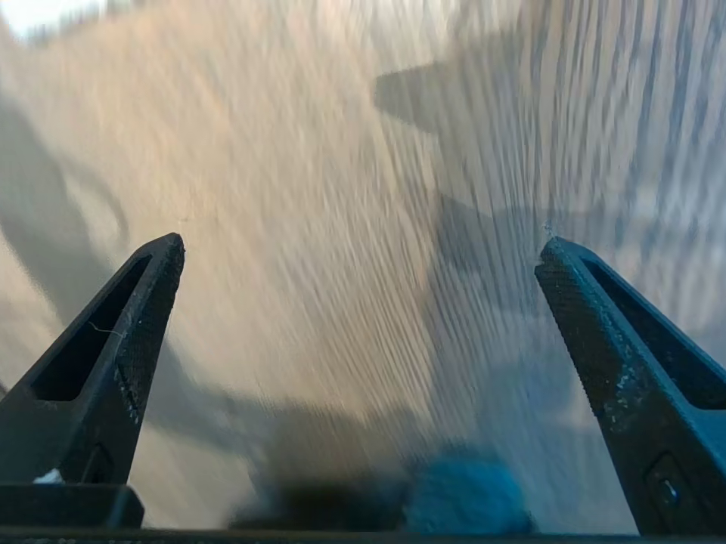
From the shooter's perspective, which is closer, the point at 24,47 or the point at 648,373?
the point at 648,373

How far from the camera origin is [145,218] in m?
0.29

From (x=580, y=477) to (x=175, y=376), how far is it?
0.32 metres

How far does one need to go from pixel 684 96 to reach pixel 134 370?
0.18m

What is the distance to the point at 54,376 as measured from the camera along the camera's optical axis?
0.08 m

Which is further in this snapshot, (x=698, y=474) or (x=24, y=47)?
(x=24, y=47)

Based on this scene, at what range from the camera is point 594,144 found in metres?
0.18

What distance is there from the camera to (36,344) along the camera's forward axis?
47.6 centimetres

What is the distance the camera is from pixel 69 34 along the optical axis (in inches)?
8.92

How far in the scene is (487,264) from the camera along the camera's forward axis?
226 mm

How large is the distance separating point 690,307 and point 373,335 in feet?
0.49

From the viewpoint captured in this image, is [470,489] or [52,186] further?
[52,186]

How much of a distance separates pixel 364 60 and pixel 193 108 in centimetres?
9.3

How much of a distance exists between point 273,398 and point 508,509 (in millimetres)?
184

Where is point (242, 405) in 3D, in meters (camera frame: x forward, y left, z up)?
(0.396, 0.101, -0.111)

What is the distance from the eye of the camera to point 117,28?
21.6cm

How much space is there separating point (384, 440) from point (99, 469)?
29.8 centimetres

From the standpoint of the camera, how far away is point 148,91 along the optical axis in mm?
232

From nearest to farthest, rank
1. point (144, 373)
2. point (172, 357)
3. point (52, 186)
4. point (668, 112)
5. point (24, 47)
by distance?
point (144, 373) → point (668, 112) → point (24, 47) → point (52, 186) → point (172, 357)

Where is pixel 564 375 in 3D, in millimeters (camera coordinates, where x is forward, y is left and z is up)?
(252, -101, -52)

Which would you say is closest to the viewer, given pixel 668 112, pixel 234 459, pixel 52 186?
pixel 668 112

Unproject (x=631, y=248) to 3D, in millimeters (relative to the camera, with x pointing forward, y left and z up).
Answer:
(199, -105, 9)

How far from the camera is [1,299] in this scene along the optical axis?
1.450 ft
